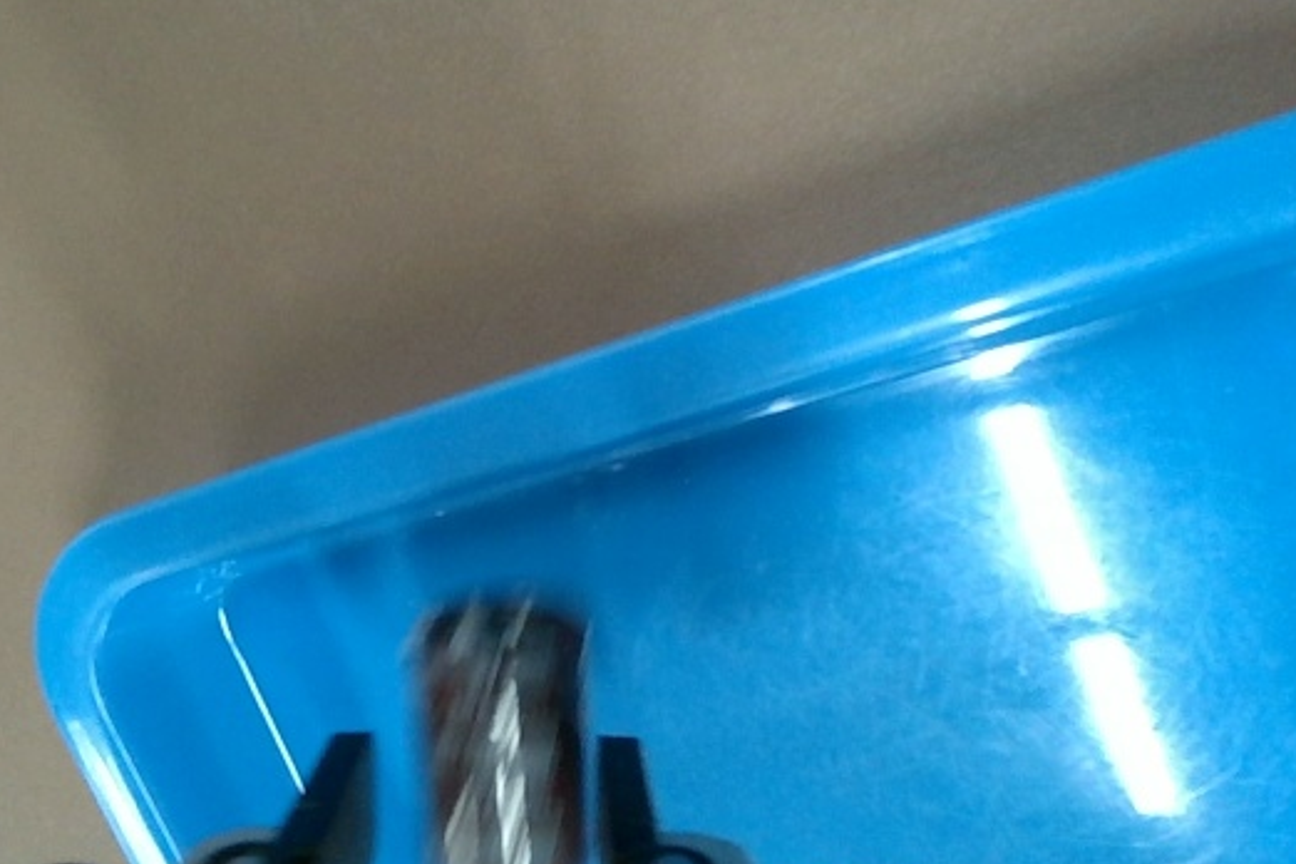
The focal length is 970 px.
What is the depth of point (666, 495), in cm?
17.7
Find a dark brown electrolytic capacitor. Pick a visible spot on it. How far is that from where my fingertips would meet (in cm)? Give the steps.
Where the fingertips would meet: pixel (481, 823), depth ~ 16.4 cm
Dark brown electrolytic capacitor: pixel (497, 661), depth ~ 15.0 cm
Ahead = object depth - fingertip depth = 15.0 - 16.4 = -1.4 cm
Right of the fingertips ~ 0.3 cm
Down from the fingertips ~ -3.1 cm
Distance = sqrt(ahead**2 + right**2 + down**2) = sqrt((-1.4)**2 + 0.3**2 + (-3.1)**2) = 3.4 cm
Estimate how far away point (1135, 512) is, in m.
0.159
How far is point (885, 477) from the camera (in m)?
0.167
